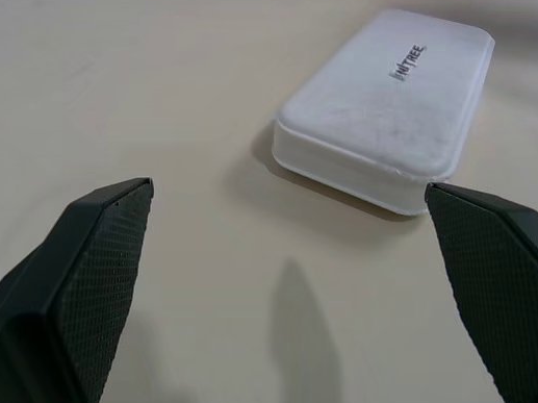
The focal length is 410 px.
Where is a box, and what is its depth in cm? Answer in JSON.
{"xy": [387, 105], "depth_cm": 19.0}
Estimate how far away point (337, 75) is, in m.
0.21
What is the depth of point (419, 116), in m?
0.18
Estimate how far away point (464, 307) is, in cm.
8.4
